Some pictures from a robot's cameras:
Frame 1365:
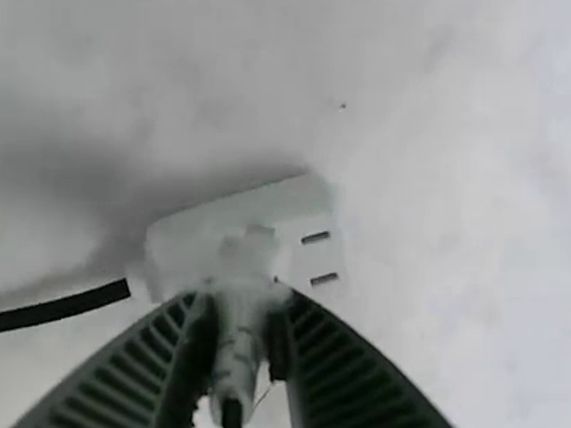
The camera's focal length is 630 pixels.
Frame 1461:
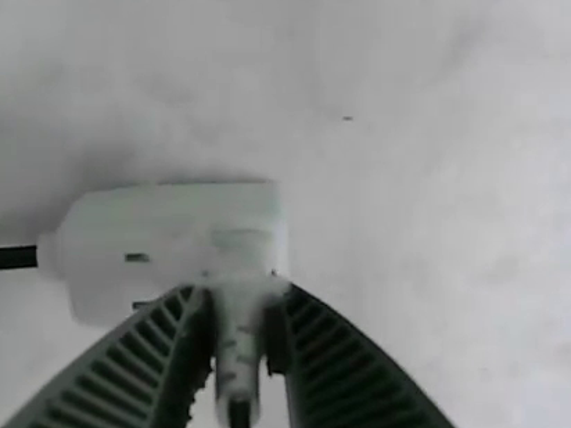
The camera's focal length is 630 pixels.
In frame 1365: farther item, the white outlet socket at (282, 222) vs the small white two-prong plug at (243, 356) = white outlet socket
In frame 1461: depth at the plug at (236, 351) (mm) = 115
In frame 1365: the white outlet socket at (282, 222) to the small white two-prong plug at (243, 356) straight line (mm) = 60
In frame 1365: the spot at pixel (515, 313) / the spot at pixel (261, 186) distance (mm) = 96
